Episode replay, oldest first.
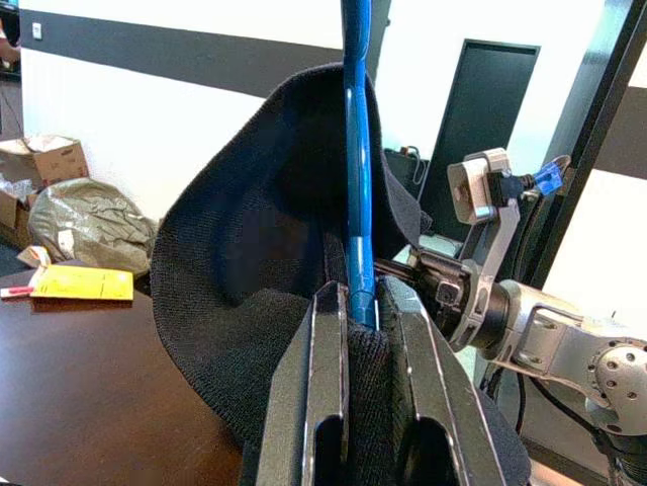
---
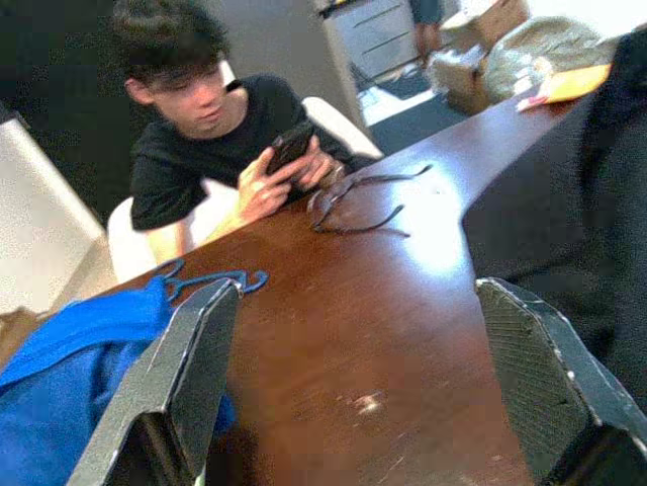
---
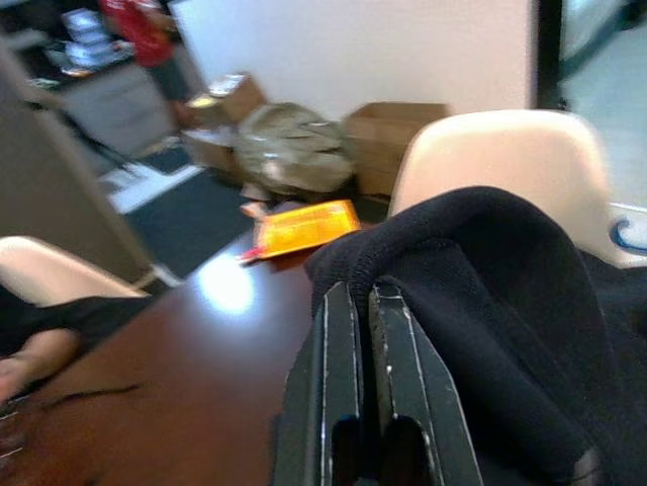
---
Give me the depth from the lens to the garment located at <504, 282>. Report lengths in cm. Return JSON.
{"estimate_cm": 13.3}
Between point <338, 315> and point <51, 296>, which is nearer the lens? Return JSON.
{"estimate": "point <338, 315>"}
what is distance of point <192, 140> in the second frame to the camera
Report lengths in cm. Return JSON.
{"estimate_cm": 79.8}
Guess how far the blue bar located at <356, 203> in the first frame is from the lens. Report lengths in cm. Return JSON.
{"estimate_cm": 11.2}
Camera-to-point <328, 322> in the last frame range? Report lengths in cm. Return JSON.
{"estimate_cm": 8.4}
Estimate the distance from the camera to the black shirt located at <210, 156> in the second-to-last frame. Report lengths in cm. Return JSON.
{"estimate_cm": 80.7}
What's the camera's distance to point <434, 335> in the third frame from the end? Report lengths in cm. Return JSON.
{"estimate_cm": 7.9}
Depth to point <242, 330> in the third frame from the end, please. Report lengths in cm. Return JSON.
{"estimate_cm": 11.4}
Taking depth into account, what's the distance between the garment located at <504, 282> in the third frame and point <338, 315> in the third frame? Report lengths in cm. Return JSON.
{"estimate_cm": 7.4}
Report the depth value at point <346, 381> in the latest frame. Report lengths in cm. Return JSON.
{"estimate_cm": 6.7}
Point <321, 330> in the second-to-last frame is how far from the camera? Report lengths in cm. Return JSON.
{"estimate_cm": 41.2}
